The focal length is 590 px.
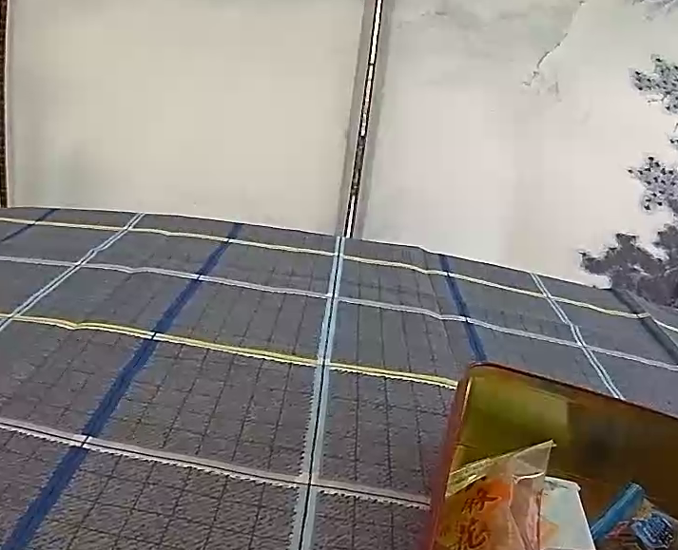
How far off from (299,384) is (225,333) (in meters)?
0.072

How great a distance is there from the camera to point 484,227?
2.491 feet

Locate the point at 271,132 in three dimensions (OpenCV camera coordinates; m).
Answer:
(-0.081, -0.184, 0.730)

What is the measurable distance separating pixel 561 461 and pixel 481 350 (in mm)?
138

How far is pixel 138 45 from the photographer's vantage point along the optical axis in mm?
690

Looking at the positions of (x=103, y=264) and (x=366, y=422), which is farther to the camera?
(x=103, y=264)

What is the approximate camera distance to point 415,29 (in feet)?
2.236

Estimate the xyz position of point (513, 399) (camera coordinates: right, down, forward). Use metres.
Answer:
(0.084, 0.056, 0.267)

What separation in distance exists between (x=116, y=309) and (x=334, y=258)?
0.221m

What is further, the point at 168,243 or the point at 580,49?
the point at 580,49

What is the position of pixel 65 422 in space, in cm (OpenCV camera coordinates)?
(-13.1, 6.7, 25.1)

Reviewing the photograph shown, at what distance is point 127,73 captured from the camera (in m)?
0.703

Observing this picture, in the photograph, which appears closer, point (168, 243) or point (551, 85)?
point (168, 243)

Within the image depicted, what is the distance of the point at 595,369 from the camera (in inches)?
16.18

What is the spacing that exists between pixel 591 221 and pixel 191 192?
1.751ft

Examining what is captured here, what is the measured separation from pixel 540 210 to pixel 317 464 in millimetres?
591

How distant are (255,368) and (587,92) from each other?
0.597m

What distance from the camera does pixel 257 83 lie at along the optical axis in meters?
0.709

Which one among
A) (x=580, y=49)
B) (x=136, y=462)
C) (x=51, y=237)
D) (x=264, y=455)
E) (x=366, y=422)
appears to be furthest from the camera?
(x=580, y=49)

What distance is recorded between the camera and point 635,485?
240mm

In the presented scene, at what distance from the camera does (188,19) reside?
2.233 feet

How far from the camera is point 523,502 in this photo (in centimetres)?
18.5

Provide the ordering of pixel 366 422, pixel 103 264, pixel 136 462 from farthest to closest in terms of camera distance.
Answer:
pixel 103 264, pixel 366 422, pixel 136 462
